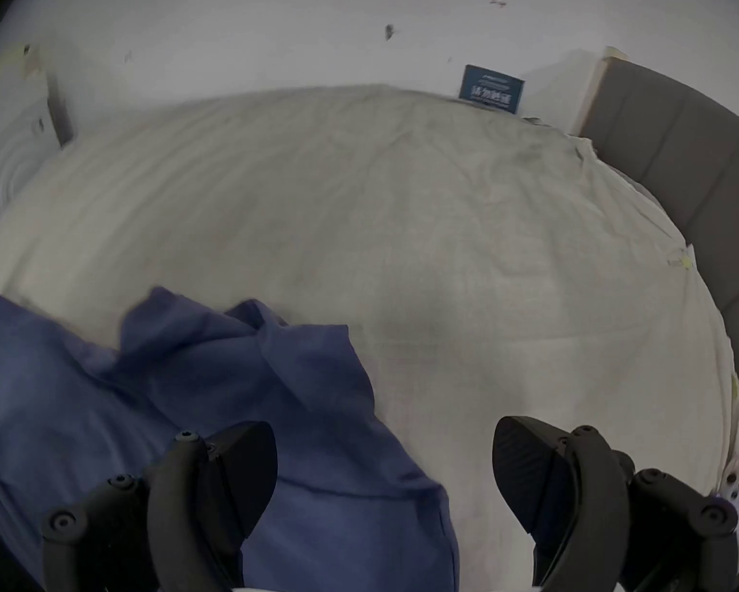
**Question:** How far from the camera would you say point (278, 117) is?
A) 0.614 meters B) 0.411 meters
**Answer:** B

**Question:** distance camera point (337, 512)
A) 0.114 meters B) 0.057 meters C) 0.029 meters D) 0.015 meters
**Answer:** A

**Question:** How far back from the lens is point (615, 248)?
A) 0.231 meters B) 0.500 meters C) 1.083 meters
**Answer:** A

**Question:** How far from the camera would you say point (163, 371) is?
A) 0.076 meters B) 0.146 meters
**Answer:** B

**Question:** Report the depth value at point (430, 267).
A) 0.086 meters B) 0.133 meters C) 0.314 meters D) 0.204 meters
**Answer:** D

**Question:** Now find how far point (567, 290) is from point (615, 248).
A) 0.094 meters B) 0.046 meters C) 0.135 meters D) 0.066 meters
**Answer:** C

